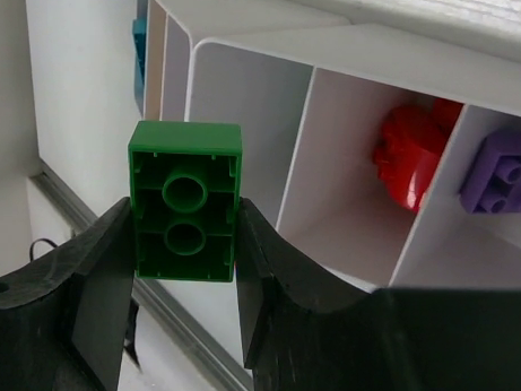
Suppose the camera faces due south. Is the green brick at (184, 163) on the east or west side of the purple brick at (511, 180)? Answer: east
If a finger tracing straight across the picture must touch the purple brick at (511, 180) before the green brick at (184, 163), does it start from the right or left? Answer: right
